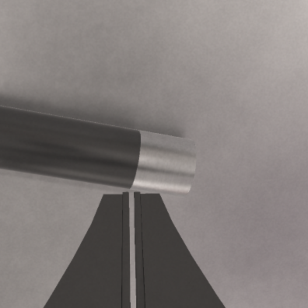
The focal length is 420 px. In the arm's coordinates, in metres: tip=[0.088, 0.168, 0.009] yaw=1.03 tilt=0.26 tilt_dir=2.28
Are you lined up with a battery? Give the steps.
Battery: at (79, 150)
Spot straight below the gripper: (122, 163)
Error right in the image ≈ -0.011 m
Error up in the image ≈ 0.004 m
Image right, in the arm's axes = (cos(yaw), sin(yaw)) = (cos(1.03), sin(1.03)) = (0.515, 0.857)
Image up, in the arm's axes = (-sin(yaw), cos(yaw)) = (-0.857, 0.515)
Move = error right × image right + error up × image up = -0.011 × (0.515, 0.857) + 0.004 × (-0.857, 0.515) = (-0.009, -0.007) m
New position = tip + move = (0.088, 0.168) + (-0.009, -0.007) = (0.079, 0.161) m
Length of the move = √((-0.009)² + (-0.007)²) = 0.011 m
Lined up (within 0.02 m)? 0.011 < 0.02, so yes
